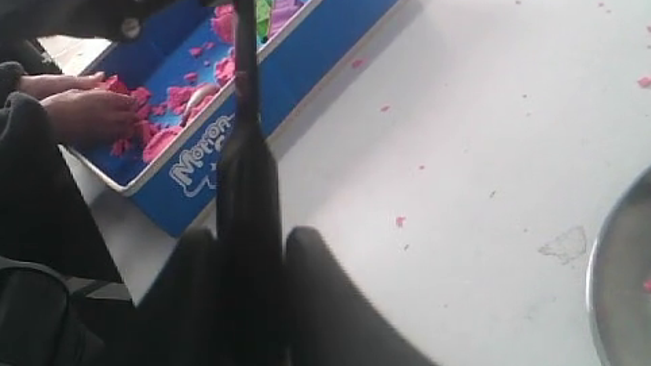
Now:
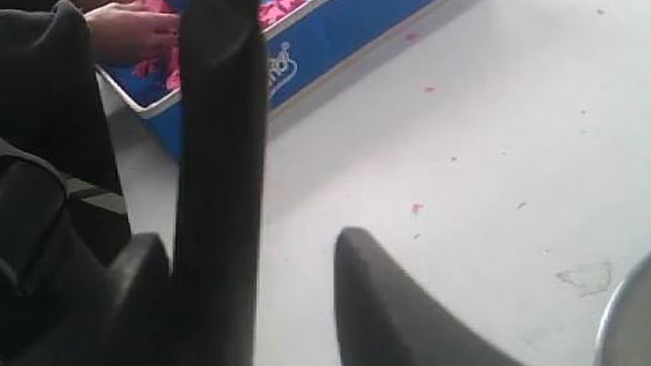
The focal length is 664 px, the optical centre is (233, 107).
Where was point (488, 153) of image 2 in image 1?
[452, 154]
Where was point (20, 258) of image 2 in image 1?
[38, 364]
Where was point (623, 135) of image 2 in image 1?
[566, 108]
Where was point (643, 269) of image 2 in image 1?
[611, 225]
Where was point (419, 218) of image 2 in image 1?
[404, 230]
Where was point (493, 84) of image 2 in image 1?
[442, 89]
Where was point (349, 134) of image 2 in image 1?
[324, 168]
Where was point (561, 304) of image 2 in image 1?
[549, 277]
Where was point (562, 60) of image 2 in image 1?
[497, 52]
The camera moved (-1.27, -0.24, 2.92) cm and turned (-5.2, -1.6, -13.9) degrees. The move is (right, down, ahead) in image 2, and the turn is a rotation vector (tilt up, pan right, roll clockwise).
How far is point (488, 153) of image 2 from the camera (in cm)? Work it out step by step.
Match in image 1: (452, 154)
Lens distortion: small
With the camera's turn undone = (452, 154) rotated by (5.2, 1.6, 13.9) degrees = (461, 148)
Disparity in x = 461 - 488 = -27 px
Pixels from centre = 461 - 233 = 228 px
Depth = (focal length * move right - pixels from centre * move ahead) / disparity = (664 * (-1.27) - 228 * 2.92) / (-27) = (-843.28 - 665.76) / (-27) = -1509.04 / (-27) = 55.9 cm
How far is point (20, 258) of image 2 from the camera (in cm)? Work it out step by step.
Match in image 1: (38, 364)
Lens distortion: small
With the camera's turn undone = (38, 364) rotated by (5.2, 1.6, 13.9) degrees = (16, 246)
Disparity in y = 246 - 258 = -12 px
Pixels from centre = 246 - 107 = 139 px
Depth = (focal length * move down - pixels from centre * move ahead) / disparity = (664 * (-0.24) - 139 * 2.92) / (-12) = (-159.36 - 405.88) / (-12) = -565.24 / (-12) = 47.1 cm
